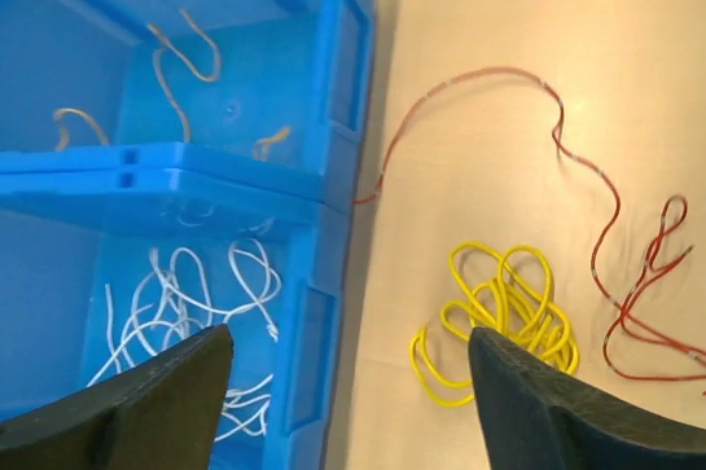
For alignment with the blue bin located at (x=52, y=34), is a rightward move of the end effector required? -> No
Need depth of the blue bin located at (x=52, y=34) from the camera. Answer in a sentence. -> The distance from the camera to the blue bin located at (x=52, y=34) comes out to 0.338 meters.
